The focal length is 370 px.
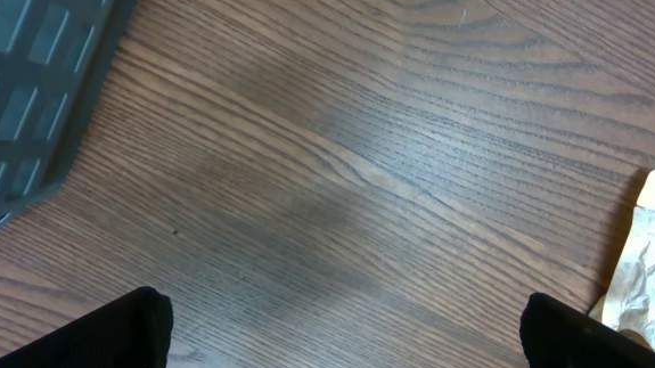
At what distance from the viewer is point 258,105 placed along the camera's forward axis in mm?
235

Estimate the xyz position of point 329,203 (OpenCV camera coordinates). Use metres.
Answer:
(0.002, 0.012, 0.240)

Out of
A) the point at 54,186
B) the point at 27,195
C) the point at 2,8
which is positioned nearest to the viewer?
the point at 2,8

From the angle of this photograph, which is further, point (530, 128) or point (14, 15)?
point (530, 128)

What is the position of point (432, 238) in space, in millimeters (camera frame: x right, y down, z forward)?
(69, 36, 242)

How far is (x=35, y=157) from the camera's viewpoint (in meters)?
0.190

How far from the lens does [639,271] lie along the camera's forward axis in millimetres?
243

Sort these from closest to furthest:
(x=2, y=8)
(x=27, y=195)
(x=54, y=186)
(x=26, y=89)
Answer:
1. (x=2, y=8)
2. (x=26, y=89)
3. (x=27, y=195)
4. (x=54, y=186)

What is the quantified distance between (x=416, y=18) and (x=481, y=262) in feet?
0.542

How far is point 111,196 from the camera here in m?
0.240

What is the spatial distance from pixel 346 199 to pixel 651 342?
23.5 cm

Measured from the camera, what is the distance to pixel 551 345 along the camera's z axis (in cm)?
8.2

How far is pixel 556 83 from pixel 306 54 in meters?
0.164

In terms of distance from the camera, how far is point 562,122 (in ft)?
0.777

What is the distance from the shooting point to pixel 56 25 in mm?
165

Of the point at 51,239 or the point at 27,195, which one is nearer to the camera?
the point at 27,195

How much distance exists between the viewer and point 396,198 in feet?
0.788

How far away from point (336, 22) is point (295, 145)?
8.2 cm

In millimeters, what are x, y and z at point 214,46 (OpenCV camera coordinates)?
(-70, -86, 233)

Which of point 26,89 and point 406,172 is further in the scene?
point 406,172

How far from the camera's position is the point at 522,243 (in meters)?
0.243

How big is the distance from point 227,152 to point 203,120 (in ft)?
0.082

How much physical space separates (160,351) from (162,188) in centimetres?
16.0
